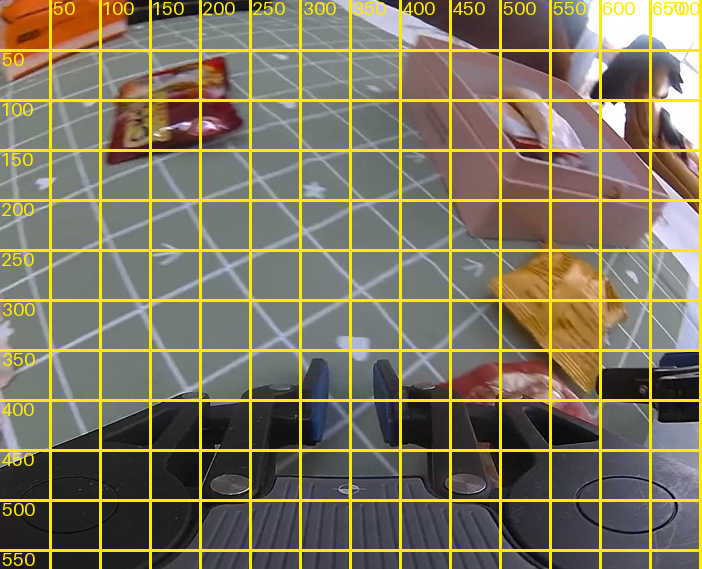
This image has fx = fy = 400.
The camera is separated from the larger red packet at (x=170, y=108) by 24 centimeters.
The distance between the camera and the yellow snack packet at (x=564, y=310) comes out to 20 centimeters.
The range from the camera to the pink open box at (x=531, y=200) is 23 centimeters.
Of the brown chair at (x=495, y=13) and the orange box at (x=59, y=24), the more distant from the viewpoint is the brown chair.
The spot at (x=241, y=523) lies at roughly 5 centimeters from the camera.
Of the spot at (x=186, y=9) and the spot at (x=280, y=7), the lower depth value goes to the spot at (x=186, y=9).
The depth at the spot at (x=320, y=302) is 20 centimeters.
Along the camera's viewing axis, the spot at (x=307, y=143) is 27 centimeters out.
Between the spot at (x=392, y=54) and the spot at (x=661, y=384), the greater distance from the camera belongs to the spot at (x=392, y=54).
